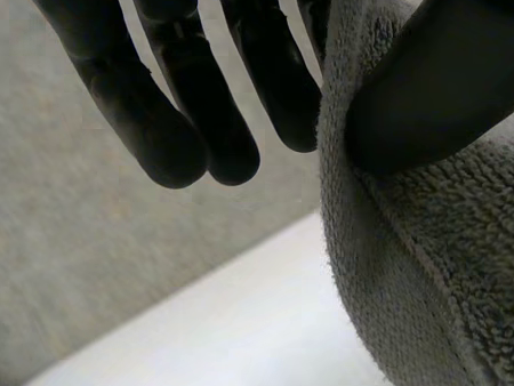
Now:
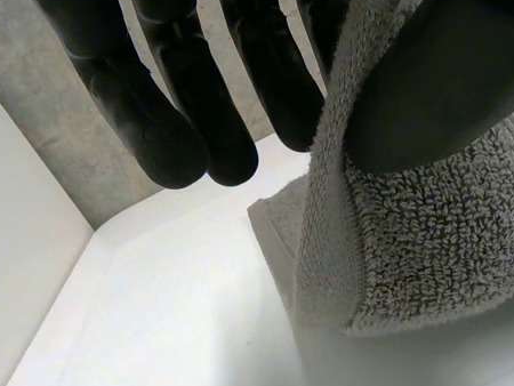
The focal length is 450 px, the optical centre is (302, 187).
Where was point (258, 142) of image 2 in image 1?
[188, 287]
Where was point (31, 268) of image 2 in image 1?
out of view
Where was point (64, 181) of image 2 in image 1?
out of view
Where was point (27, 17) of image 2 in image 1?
out of view
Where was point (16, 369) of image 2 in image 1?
out of view
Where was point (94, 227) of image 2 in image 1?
out of view
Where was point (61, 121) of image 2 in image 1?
out of view
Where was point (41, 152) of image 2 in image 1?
out of view
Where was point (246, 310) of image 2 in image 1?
out of view
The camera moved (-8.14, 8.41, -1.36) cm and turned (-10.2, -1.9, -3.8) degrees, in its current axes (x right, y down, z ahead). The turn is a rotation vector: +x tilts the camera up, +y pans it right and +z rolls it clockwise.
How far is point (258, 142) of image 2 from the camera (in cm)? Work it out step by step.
In image 1: (188, 287)
Lens distortion: small
Without the rotation = (188, 287) rotated by (10.2, 1.9, 3.8) degrees = (202, 198)
Parallax in x = 202 − 258 = -56 px
Pixels from centre = 202 − 302 = -100 px
Depth = (focal length × move right − pixels from centre × move ahead) ÷ parallax = (450 × (-8.14) − (-100) × (-1.36)) ÷ (-56) = (-3663 − 136) ÷ (-56) = -3799 ÷ (-56) = 67.8 cm
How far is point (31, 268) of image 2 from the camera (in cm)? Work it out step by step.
In image 1: out of view, so can't triangulate
Depth by eye ≈ 48.2 cm
